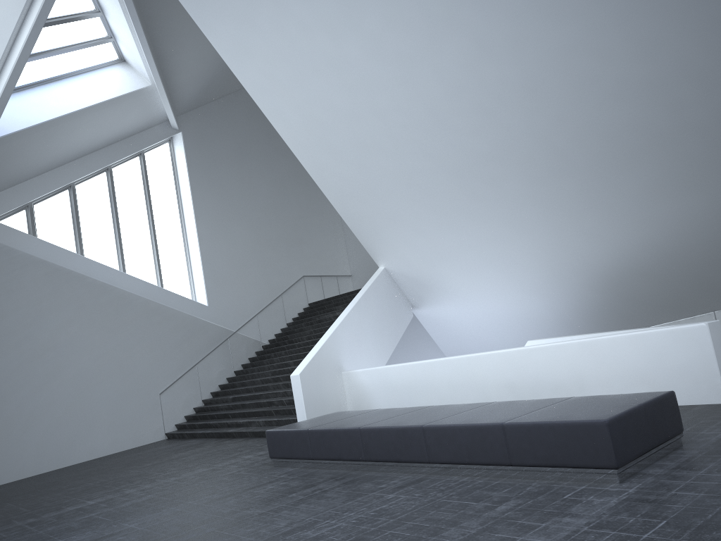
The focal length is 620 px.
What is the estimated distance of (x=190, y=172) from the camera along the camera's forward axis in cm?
2060

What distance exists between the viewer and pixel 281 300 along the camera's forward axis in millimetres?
23073

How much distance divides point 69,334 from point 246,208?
837 cm

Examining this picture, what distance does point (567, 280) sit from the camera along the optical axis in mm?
13893

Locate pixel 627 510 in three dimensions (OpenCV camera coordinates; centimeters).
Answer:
(207, 185, 483)

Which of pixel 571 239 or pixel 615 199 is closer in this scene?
pixel 615 199

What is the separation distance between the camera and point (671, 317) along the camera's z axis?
13.2 meters

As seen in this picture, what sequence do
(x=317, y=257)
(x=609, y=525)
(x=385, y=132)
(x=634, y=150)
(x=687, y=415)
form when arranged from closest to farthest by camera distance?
(x=609, y=525) → (x=687, y=415) → (x=634, y=150) → (x=385, y=132) → (x=317, y=257)

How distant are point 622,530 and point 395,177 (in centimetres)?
1013

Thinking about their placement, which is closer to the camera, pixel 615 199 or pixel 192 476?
pixel 192 476

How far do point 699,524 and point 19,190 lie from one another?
52.9 feet

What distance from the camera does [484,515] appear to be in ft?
17.5

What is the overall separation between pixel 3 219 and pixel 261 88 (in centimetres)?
773

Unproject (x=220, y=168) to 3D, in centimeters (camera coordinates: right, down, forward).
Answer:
(-491, -355, 2182)

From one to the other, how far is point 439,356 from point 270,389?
8.77 m

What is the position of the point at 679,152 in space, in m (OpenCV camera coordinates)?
(4.77, -1.76, 9.33)

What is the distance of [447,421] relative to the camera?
7243 mm

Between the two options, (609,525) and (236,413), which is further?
(236,413)

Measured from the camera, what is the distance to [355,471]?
822 cm

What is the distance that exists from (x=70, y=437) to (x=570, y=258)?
12.5 m

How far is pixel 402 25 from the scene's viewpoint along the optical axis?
9.83m

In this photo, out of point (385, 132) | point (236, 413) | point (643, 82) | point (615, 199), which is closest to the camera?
point (643, 82)

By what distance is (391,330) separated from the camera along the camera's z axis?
1756 centimetres
